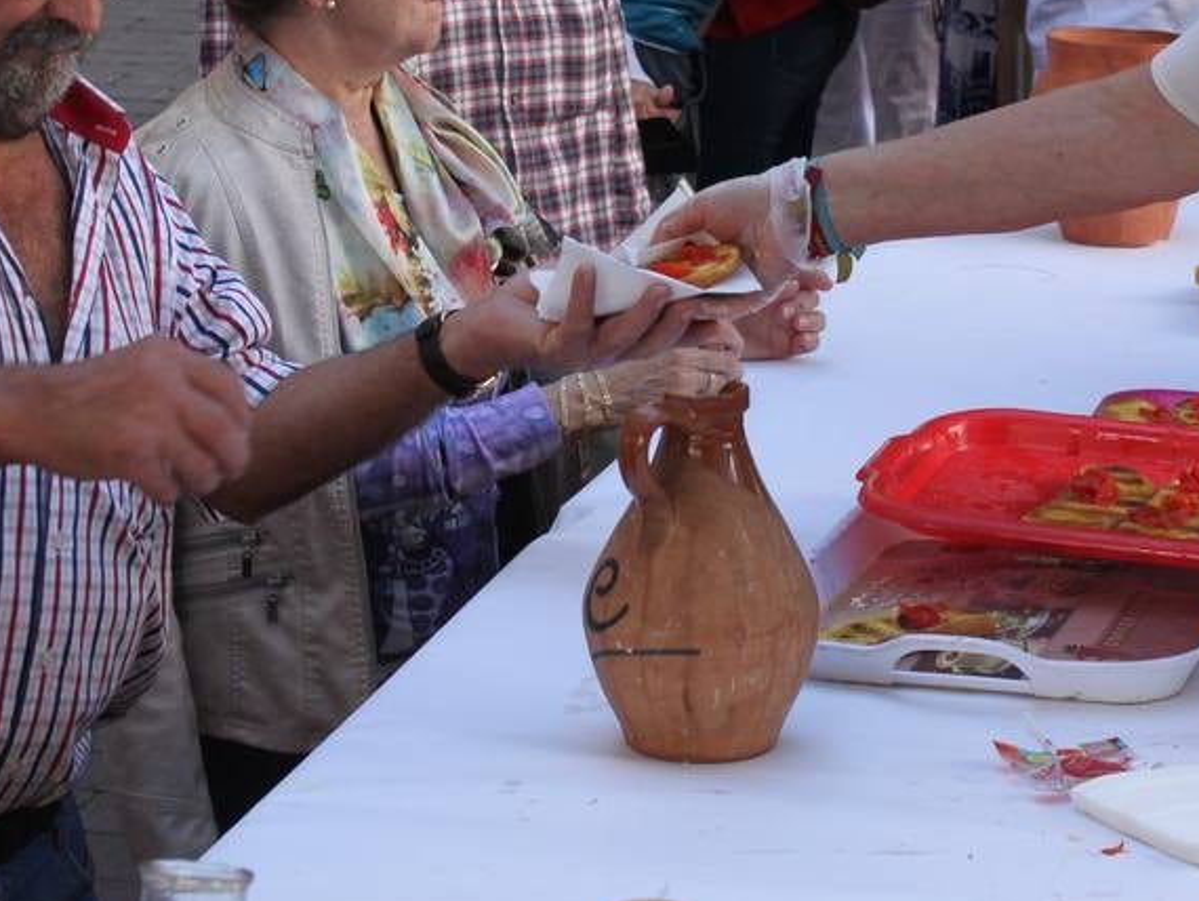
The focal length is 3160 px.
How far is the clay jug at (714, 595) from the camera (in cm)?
239.1
